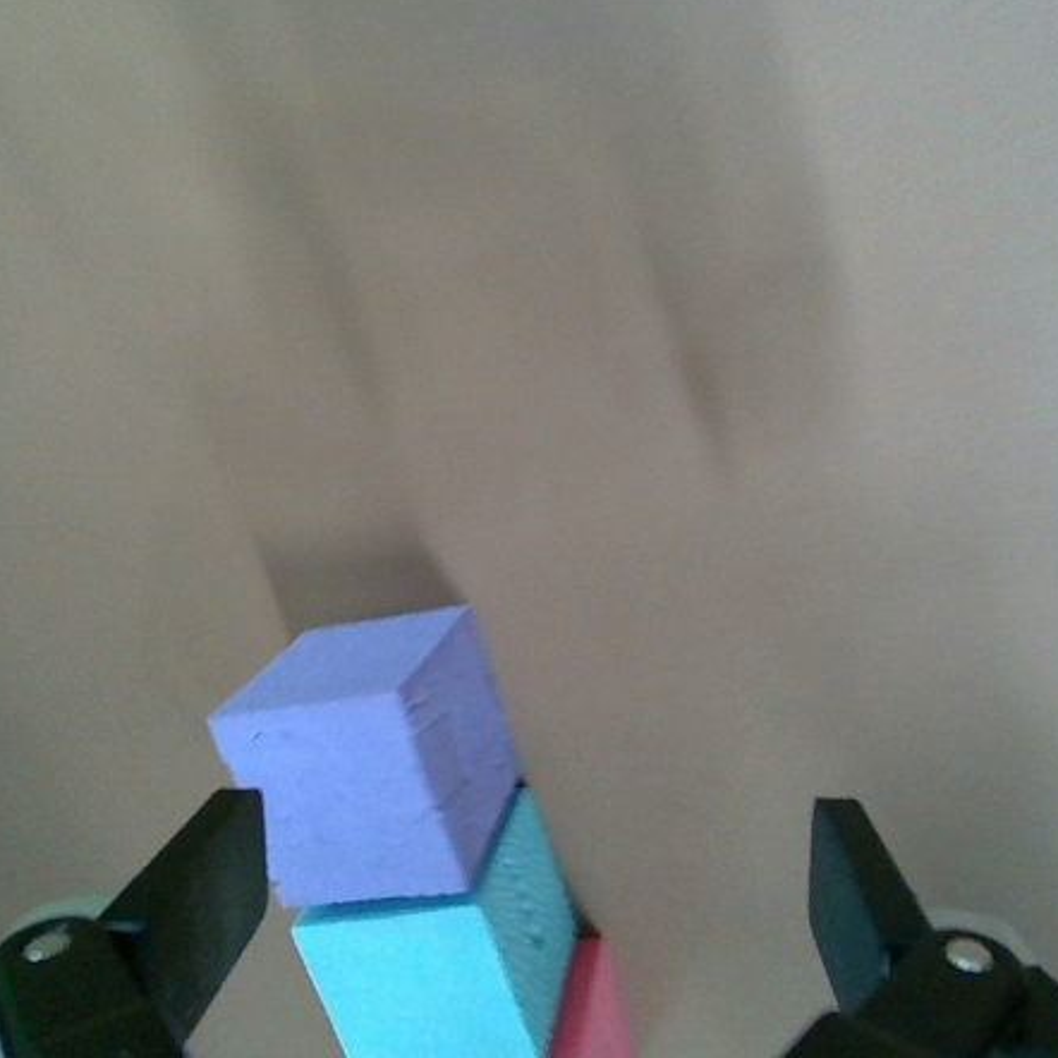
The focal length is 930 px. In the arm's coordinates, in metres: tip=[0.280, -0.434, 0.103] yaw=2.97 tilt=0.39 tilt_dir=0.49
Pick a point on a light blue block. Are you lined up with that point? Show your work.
Light blue block: pixel (417, 975)
Spot straight below the gripper: (678, 596)
Error right in the picture ≈ -0.058 m
Error up in the picture ≈ -0.093 m
Picture right, in the arm's axes = (cos(yaw), sin(yaw)) = (cos(2.97), sin(2.97)) = (-0.985, 0.171)
Picture up, in the arm's axes = (-sin(yaw), cos(yaw)) = (-0.171, -0.985)
Move = error right * picture right + error up * picture up = -0.058 * (-0.985, 0.171) + (-0.093) * (-0.171, -0.985) = (0.073, 0.082) m
New position = tip + move = (0.280, -0.434) + (0.073, 0.082) = (0.353, -0.352) m
Distance to move = sqrt(0.073^2 + 0.082^2) = 0.110 m
Lined up (within 0.02 m)? 0.110 >= 0.02, so no
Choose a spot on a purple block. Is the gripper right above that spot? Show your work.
Purple block: pixel (369, 736)
Spot straight below the gripper: (678, 596)
Error right in the picture ≈ -0.065 m
Error up in the picture ≈ -0.020 m
Picture right, in the arm's axes = (cos(yaw), sin(yaw)) = (cos(2.97), sin(2.97)) = (-0.985, 0.171)
Picture up, in the arm's axes = (-sin(yaw), cos(yaw)) = (-0.171, -0.985)
Move = error right * picture right + error up * picture up = -0.065 * (-0.985, 0.171) + (-0.020) * (-0.171, -0.985) = (0.067, 0.009) m
New position = tip + move = (0.280, -0.434) + (0.067, 0.009) = (0.347, -0.425) m
Distance to move = sqrt(0.067^2 + 0.009^2) = 0.068 m
Lined up (within 0.02 m)? 0.068 >= 0.02, so no
